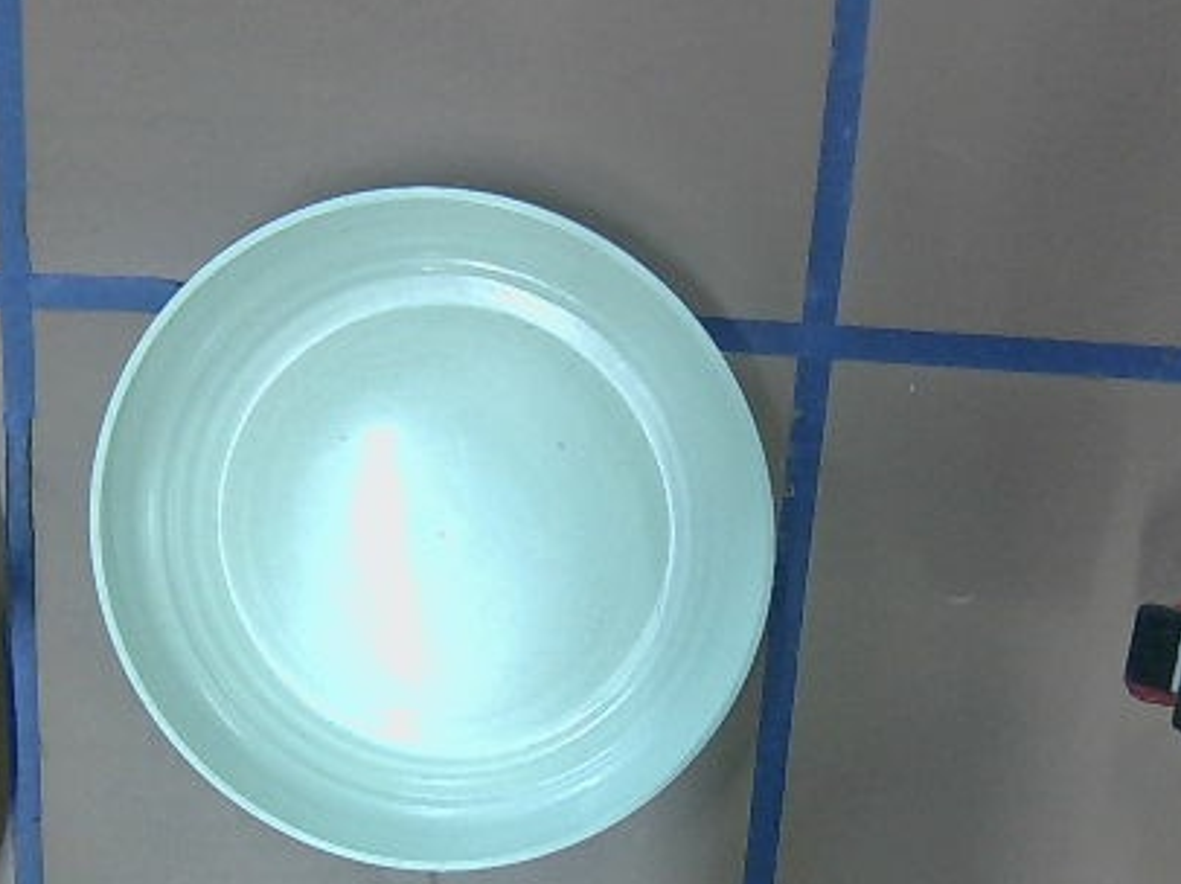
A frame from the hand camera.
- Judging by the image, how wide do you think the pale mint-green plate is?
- 19.6 cm
